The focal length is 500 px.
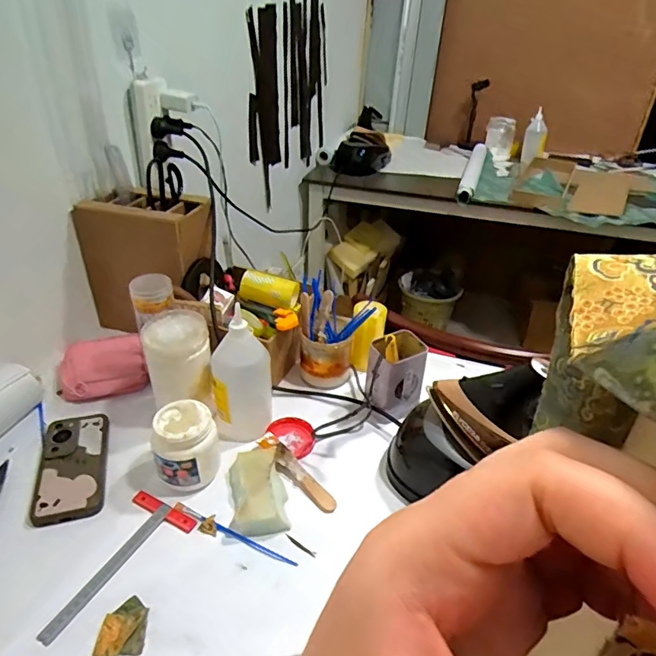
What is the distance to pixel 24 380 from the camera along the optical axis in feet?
2.305

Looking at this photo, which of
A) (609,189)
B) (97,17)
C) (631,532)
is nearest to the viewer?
(631,532)

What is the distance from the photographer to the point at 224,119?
3.878ft

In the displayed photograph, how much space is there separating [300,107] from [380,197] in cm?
37.4

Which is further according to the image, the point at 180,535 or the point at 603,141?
the point at 603,141

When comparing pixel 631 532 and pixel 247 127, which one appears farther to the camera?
pixel 247 127

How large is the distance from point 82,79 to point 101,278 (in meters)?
0.313

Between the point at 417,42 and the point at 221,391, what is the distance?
1.866 m

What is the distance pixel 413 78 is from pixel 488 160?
52.6cm

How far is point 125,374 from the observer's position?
76.6 centimetres

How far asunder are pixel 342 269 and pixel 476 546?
68.68 inches

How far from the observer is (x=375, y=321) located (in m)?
0.782

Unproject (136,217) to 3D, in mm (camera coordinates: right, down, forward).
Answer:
(-315, -182, 817)

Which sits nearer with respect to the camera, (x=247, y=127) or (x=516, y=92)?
(x=247, y=127)

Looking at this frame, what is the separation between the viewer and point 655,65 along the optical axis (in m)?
1.779

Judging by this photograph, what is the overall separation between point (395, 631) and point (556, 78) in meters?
2.251

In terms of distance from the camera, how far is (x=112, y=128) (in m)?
0.813

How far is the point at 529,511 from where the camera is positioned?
0.372 ft

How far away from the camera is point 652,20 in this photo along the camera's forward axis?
1.719 metres

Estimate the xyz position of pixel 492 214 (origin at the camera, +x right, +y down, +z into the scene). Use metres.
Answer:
(0.489, -0.338, 1.472)

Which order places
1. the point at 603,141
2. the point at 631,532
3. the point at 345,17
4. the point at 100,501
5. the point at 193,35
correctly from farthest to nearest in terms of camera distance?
the point at 603,141, the point at 345,17, the point at 193,35, the point at 100,501, the point at 631,532

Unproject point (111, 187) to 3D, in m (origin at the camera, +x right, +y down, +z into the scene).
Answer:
(-0.359, -0.233, 0.823)

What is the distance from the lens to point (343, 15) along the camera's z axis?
5.706ft
